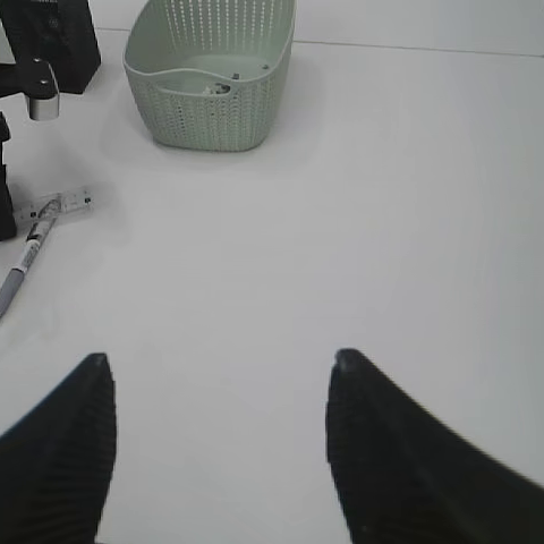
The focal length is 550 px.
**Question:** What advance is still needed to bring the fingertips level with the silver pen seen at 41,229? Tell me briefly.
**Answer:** About 37.0 cm, forward only.

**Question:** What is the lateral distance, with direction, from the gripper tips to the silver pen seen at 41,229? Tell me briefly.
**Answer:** Roughly 15.2 cm left.

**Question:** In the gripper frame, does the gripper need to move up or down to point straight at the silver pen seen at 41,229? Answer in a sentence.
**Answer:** It's down.

